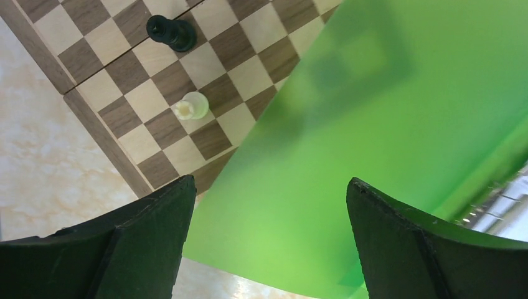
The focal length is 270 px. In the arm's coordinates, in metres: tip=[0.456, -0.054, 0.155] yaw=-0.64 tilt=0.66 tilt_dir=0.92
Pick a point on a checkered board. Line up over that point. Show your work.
Checkered board: at (257, 33)
Spot straight below the gripper: (268, 145)
Gap right in the image ~ -0.008 m
Gap up in the image ~ 0.098 m
Image right, in the arm's axes = (cos(yaw), sin(yaw)) = (cos(-0.64), sin(-0.64)) = (0.802, -0.597)
Image up, in the arm's axes = (-sin(yaw), cos(yaw)) = (0.597, 0.802)
Move = gap right * image right + gap up * image up = -0.008 * (0.802, -0.597) + 0.098 * (0.597, 0.802) = (0.052, 0.083) m
Goal = tip + move = (0.456, -0.054) + (0.052, 0.083) = (0.508, 0.029) m
Length of the move = sqrt(0.052**2 + 0.083**2) = 0.098 m
Lined up before the move (within 0.02 m)? 0.098 >= 0.02, so no
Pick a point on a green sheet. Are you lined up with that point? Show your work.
Green sheet: at (396, 111)
Spot straight below the gripper: (268, 145)
Gap right in the image ~ 0.124 m
Gap up in the image ~ 0.031 m
Image right, in the arm's axes = (cos(yaw), sin(yaw)) = (cos(-0.64), sin(-0.64)) = (0.802, -0.597)
Image up, in the arm's axes = (-sin(yaw), cos(yaw)) = (0.597, 0.802)
Move = gap right * image right + gap up * image up = 0.124 * (0.802, -0.597) + 0.031 * (0.597, 0.802) = (0.118, -0.049) m
Goal = tip + move = (0.456, -0.054) + (0.118, -0.049) = (0.574, -0.103) m
Length of the move = sqrt(0.118**2 + (-0.049)**2) = 0.128 m
Lined up (within 0.02 m)? 0.128 >= 0.02, so no
